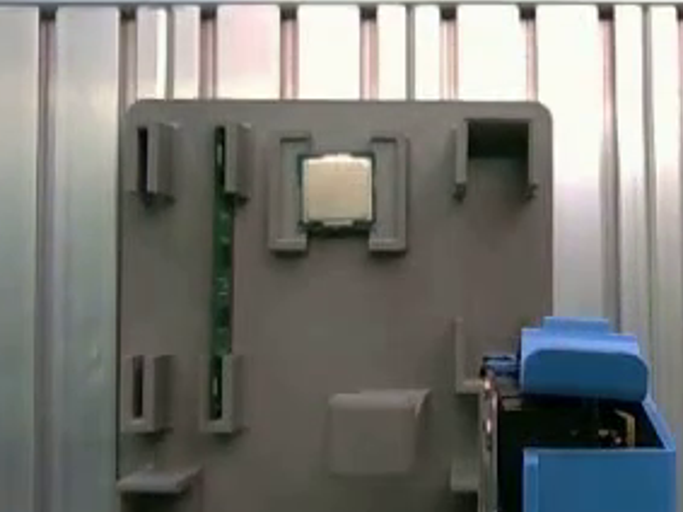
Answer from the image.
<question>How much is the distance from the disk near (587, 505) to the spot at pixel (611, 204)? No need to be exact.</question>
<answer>36cm.</answer>
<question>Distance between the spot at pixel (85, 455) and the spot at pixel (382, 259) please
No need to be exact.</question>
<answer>17cm.</answer>
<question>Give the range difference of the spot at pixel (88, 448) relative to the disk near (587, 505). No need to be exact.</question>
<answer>36cm.</answer>
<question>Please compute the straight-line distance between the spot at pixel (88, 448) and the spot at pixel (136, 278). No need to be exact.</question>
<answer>9cm.</answer>
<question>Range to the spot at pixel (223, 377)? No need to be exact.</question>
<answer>45cm.</answer>
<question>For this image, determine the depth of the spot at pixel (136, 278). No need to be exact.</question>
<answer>48cm.</answer>
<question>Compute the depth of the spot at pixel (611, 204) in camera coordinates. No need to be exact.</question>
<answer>46cm.</answer>
